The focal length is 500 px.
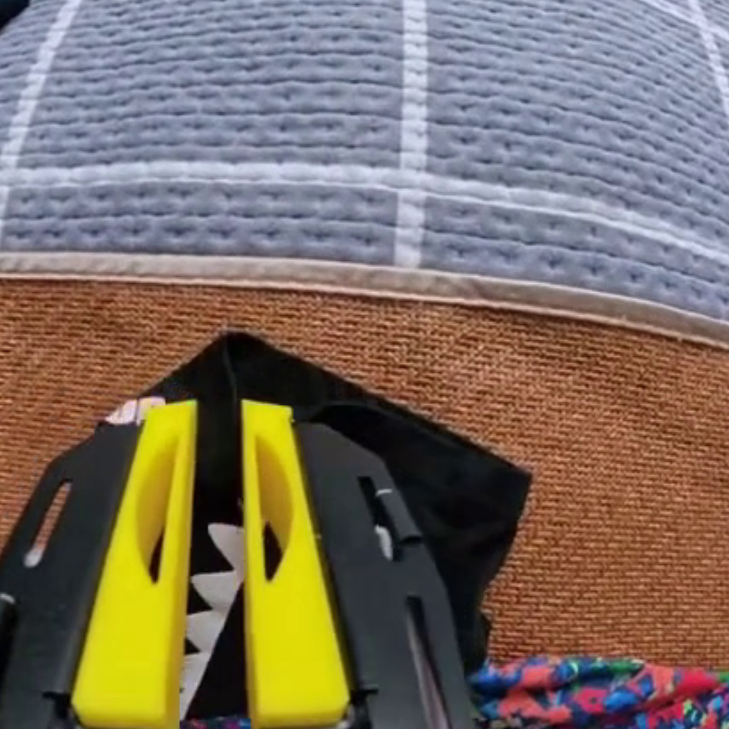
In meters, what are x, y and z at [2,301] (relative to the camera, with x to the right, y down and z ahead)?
(-0.205, -0.042, 0.237)

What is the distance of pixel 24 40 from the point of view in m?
0.272

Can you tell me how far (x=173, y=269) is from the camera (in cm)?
25.2

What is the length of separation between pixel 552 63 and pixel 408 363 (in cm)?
22.1

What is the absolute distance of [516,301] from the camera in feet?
0.864

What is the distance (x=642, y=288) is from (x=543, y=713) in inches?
9.28

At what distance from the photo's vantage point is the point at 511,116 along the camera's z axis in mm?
279

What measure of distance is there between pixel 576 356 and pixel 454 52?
7.62 inches

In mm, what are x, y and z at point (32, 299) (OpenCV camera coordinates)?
(-184, -42, 240)

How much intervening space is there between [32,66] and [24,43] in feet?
0.100

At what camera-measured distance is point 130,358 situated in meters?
0.243

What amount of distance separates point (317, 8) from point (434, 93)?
0.322ft

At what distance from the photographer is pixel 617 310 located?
268 mm

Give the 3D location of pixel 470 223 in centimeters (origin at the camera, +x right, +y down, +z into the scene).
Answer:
(5.8, -7.6, 26.7)

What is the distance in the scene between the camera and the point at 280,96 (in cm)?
27.2

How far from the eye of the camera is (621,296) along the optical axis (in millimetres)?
269

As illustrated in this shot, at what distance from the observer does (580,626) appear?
0.808 feet
